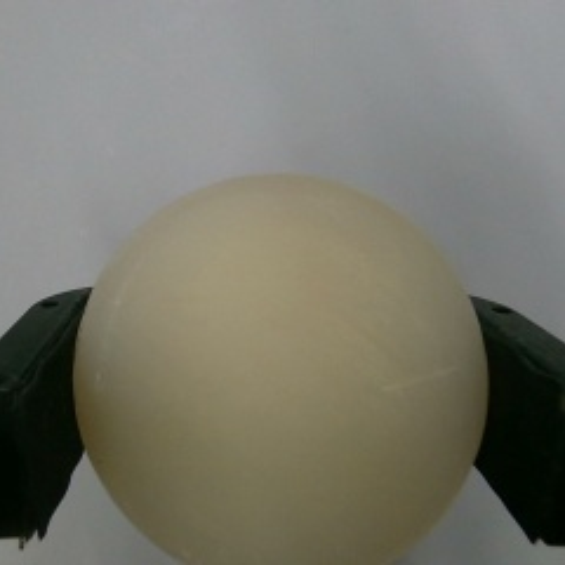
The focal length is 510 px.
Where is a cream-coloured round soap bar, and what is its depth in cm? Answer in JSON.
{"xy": [281, 366], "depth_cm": 7.0}
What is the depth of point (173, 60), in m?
0.14
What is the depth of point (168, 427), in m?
0.07
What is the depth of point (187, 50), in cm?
14.4
